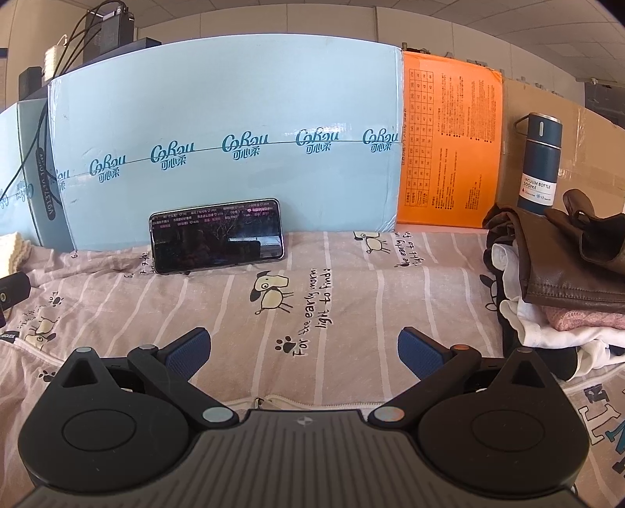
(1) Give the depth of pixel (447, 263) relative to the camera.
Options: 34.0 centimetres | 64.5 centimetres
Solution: 34.0 centimetres
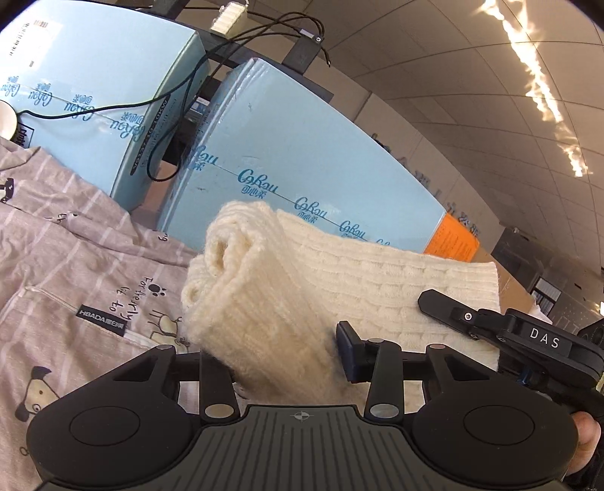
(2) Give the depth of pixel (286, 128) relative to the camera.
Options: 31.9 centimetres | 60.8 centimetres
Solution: 31.9 centimetres
